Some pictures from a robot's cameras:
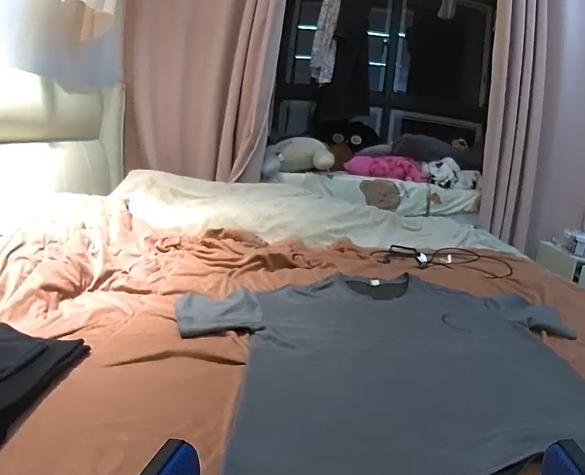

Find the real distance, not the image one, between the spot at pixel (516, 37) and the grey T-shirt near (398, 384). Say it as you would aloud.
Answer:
one hundred eighty-five centimetres
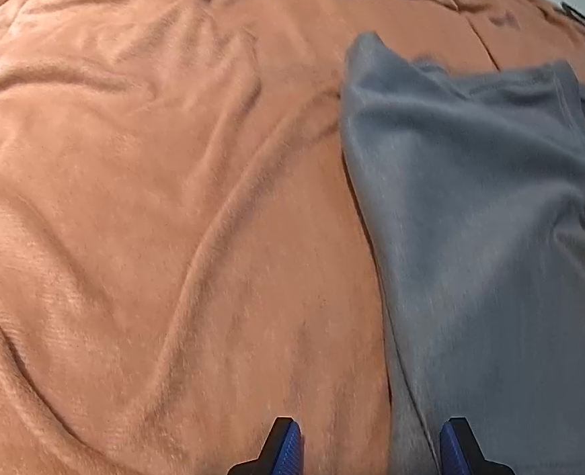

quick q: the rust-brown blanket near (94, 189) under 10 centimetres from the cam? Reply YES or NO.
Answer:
NO
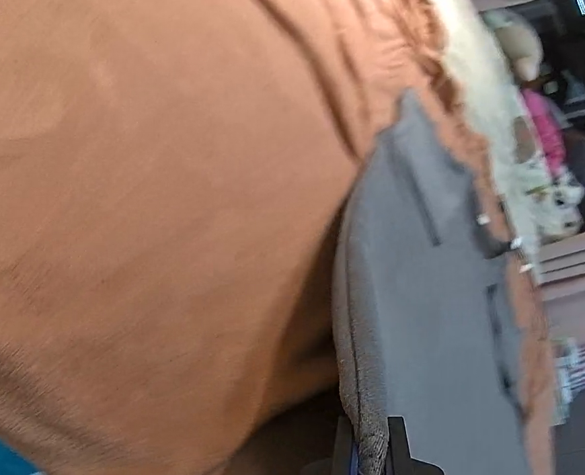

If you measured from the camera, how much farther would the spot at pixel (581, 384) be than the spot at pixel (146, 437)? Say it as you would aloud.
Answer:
one hundred forty-eight centimetres
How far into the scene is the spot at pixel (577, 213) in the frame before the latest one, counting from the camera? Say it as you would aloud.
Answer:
nineteen centimetres
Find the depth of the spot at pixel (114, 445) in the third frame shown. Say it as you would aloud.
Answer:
twelve centimetres
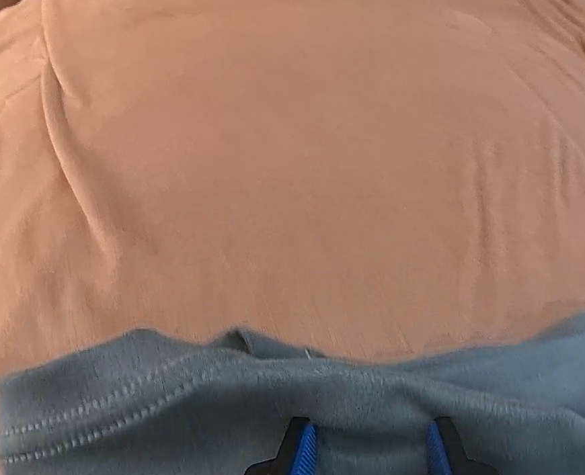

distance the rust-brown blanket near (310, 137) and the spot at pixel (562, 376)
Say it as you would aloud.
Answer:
fourteen centimetres
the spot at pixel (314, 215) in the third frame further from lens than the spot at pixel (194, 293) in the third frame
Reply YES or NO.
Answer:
YES
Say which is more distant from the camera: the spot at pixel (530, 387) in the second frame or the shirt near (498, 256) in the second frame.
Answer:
the shirt near (498, 256) in the second frame
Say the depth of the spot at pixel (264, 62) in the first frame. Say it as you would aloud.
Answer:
one hundred sixty-six centimetres
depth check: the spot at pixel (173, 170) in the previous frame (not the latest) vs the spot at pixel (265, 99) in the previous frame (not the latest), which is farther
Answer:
the spot at pixel (265, 99) in the previous frame (not the latest)
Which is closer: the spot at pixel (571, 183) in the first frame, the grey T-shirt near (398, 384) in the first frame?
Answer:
the grey T-shirt near (398, 384) in the first frame
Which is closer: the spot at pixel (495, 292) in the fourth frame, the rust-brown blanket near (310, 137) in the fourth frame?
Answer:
the spot at pixel (495, 292) in the fourth frame
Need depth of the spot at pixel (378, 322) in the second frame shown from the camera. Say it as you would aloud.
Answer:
fourteen centimetres
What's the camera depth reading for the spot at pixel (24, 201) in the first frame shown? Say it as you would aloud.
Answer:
one hundred centimetres
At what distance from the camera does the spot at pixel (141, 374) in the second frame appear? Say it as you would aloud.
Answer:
twelve centimetres
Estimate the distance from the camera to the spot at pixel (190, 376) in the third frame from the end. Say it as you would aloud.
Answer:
twelve centimetres
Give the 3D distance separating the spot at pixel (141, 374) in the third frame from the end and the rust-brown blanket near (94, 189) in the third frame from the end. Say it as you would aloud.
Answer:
nine centimetres
